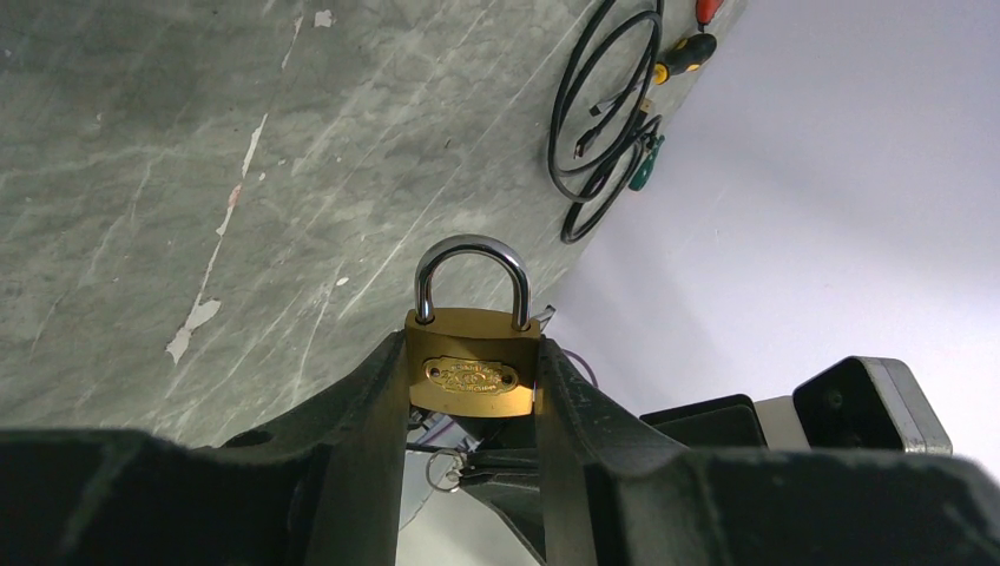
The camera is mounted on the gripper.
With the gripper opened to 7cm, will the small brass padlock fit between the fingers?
yep

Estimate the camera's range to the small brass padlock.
It's roughly 13.4cm from the lens.

